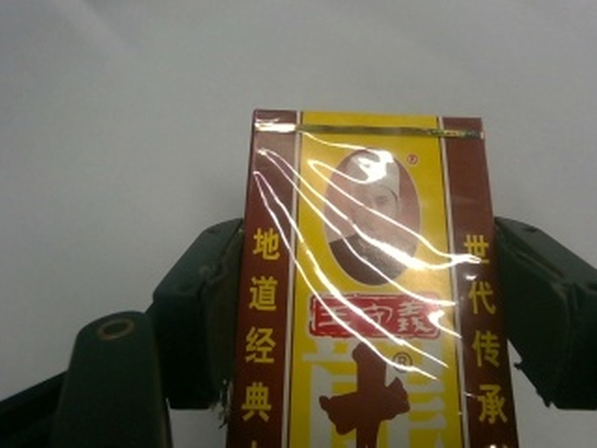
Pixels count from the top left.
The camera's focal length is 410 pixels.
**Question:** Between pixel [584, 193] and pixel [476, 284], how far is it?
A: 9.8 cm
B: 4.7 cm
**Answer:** A

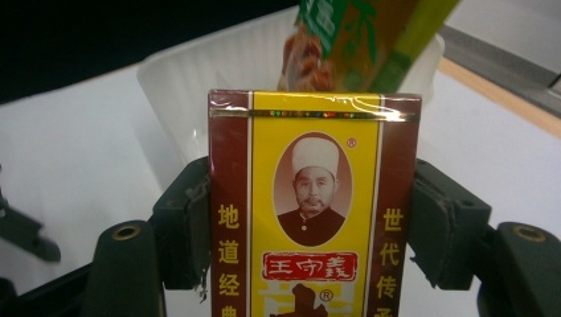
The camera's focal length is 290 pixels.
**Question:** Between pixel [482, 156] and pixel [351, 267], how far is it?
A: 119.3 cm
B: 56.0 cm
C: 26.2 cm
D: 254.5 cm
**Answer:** C

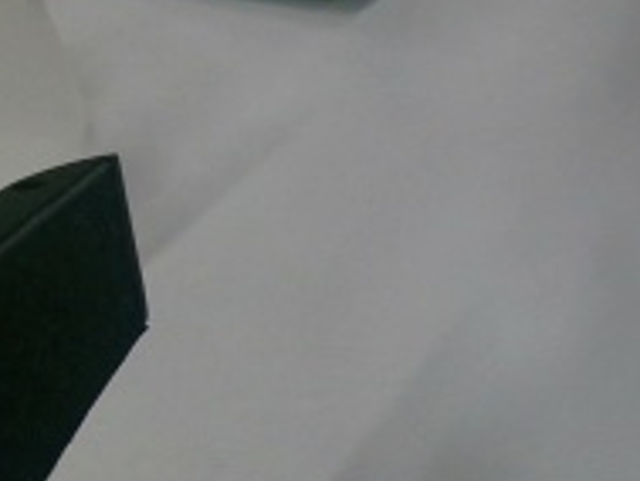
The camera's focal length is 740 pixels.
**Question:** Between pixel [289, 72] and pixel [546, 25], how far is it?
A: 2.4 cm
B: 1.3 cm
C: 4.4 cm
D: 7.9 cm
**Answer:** D

